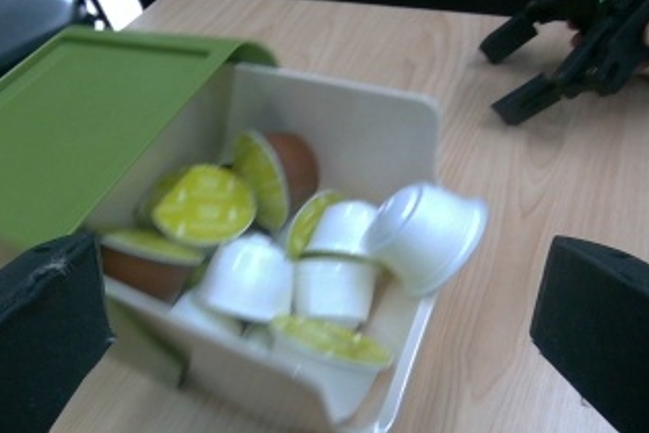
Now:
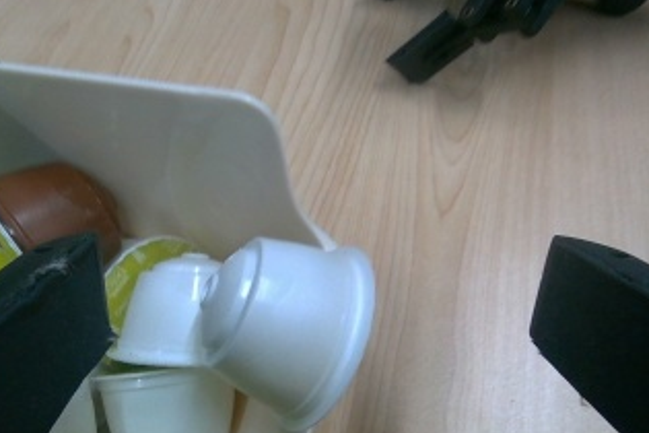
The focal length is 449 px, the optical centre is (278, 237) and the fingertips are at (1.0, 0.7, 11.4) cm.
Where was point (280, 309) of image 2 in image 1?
[428, 222]
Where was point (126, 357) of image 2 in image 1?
[319, 249]
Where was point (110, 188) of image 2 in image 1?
[315, 153]
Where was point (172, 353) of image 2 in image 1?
[349, 247]
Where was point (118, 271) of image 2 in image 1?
[310, 206]
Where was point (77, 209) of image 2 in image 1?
[301, 158]
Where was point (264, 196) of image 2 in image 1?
[417, 166]
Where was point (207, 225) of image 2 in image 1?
[367, 182]
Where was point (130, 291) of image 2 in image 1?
[318, 217]
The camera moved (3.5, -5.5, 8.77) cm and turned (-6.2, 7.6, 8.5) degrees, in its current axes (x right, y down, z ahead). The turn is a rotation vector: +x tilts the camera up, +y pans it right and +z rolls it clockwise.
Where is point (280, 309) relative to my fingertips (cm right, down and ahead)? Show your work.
Match in image 1: (428, 222)
Lens distortion: small
Without the rotation = (428, 222) rotated by (6.2, -7.6, -8.5) degrees = (358, 157)
Shift in y = 157 - 309 = -152 px
Pixels from centre = 157 - 237 = -80 px
Depth = (focal length × move down - pixels from centre × move ahead) / shift = (449 × (-5.5) - (-80) × 8.77) / (-152) = (-2469.5 - (-701.6)) / (-152) = -1767.9 / (-152) = 11.6 cm
Right of the camera = (x - centre x) × depth / focal length = (280 - 278) × 11.6 / 449 = 0.1 cm
Down from the camera = (y - centre y) × depth / focal length = (309 - 237) × 11.6 / 449 = 1.9 cm
Offset = (right, down, depth) - fingertips = (0.1, 1.9, 11.6) - (1.0, 0.7, 11.4) = (-0.9, 1.2, 0.2) cm
Would the fingertips close on that exact spot? maybe
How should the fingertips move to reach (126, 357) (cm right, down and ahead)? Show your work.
Match in image 1: (319, 249)
Lens distortion: small
Without the rotation = (319, 249) rotated by (6.2, -7.6, -8.5) degrees = (257, 199)
Shift in y = 199 - 357 = -158 px
Pixels from centre = 199 - 237 = -38 px
Depth = (focal length × move down - pixels from centre × move ahead) / shift = (449 × (-5.5) - (-38) × 8.77) / (-158) = (-2469.5 - (-333.26)) / (-158) = -2136.24 / (-158) = 13.5 cm
Right of the camera = (x - centre x) × depth / focal length = (126 - 278) × 13.5 / 449 = -4.6 cm
Down from the camera = (y - centre y) × depth / focal length = (357 - 237) × 13.5 / 449 = 3.6 cm
Offset = (right, down, depth) - fingertips = (-4.6, 3.6, 13.5) - (1.0, 0.7, 11.4) = (-5.6, 2.9, 2.1) cm
Would the fingertips close on that exact spot? no
